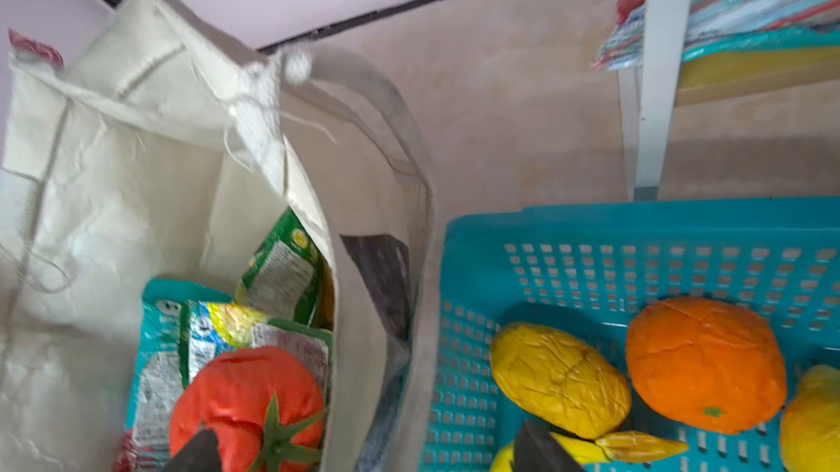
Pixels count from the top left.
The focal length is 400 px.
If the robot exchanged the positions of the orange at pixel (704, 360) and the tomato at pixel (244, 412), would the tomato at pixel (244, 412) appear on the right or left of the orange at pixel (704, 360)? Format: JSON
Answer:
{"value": "right"}
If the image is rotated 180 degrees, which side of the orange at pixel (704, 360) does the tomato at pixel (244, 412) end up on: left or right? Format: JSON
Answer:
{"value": "right"}
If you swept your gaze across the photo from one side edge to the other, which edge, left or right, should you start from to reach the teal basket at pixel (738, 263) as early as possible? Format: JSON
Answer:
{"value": "right"}
